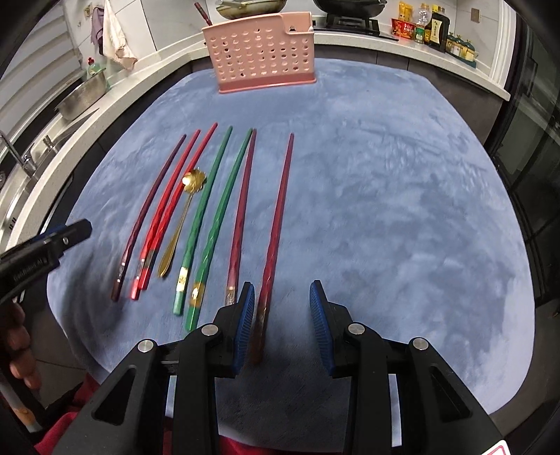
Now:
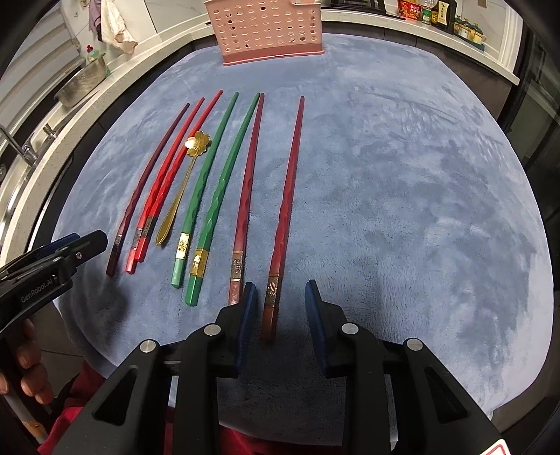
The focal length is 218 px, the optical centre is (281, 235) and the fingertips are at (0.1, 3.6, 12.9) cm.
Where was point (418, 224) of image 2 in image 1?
[392, 261]
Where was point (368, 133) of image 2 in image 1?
[351, 173]
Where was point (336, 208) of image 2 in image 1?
[317, 248]
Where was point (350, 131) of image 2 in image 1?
[334, 171]
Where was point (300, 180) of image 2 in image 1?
[286, 221]
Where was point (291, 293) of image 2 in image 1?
[275, 324]
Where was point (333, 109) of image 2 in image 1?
[320, 146]
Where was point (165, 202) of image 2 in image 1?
[165, 236]
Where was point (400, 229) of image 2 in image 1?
[375, 267]
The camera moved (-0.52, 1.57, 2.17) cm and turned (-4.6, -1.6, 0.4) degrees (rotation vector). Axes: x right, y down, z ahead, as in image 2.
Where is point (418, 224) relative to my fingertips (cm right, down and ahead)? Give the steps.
Match in image 1: (392, 261)
Lens distortion: too large to triangulate
Estimated depth ≈ 13.3 cm
Right of the camera ≈ 9.8 cm
Down from the camera ≈ -0.8 cm
Offset = (right, down, depth) - fingertips = (9.8, -0.8, 13.3) - (0.1, 3.6, 12.9) = (9.7, -4.4, 0.4) cm
Between the fingers? no
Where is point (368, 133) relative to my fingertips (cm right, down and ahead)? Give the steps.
Match in image 1: (351, 173)
Lens distortion: too large to triangulate
Estimated depth ≈ 17.6 cm
Right of the camera ≈ 8.1 cm
Down from the camera ≈ -9.5 cm
Offset = (right, down, depth) - fingertips = (8.1, -9.5, 17.6) - (0.1, 3.6, 12.9) = (8.0, -13.1, 4.7) cm
Between the fingers? no
